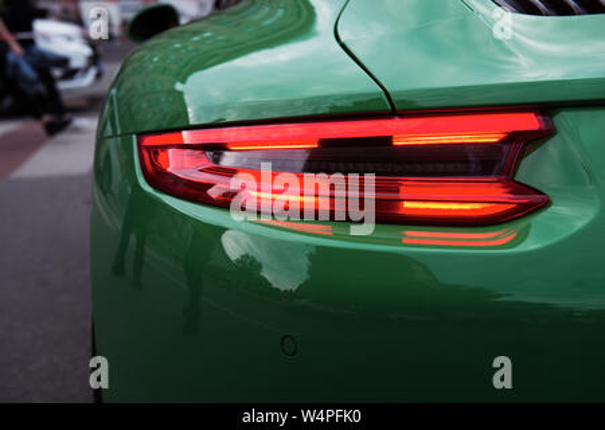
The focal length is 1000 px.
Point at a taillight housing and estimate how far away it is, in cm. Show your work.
Pixel: (360, 147)
Edges: (143, 163), (546, 199)
Size in pixels = √((546 − 143)² + (199 − 163)²) = 405 px
Physical size ≈ 44.0 cm
Distance = focal length × physical size / size in pixels = 1000 × 44.0 / 405 = 108.6 cm
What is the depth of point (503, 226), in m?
1.079
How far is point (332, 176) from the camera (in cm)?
109.5
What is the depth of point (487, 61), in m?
1.083
